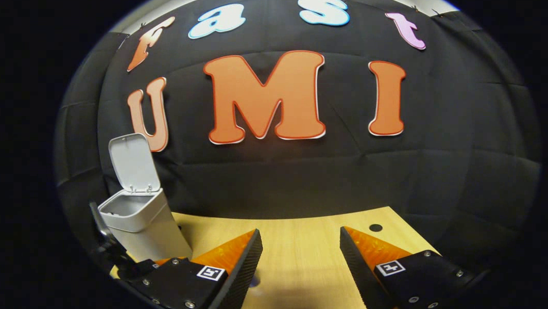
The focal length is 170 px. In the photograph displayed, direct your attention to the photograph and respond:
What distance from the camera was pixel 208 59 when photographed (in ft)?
2.009

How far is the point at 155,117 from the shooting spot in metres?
0.723

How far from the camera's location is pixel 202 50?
0.598m

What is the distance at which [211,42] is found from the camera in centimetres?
58.5

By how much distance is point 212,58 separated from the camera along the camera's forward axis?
612mm
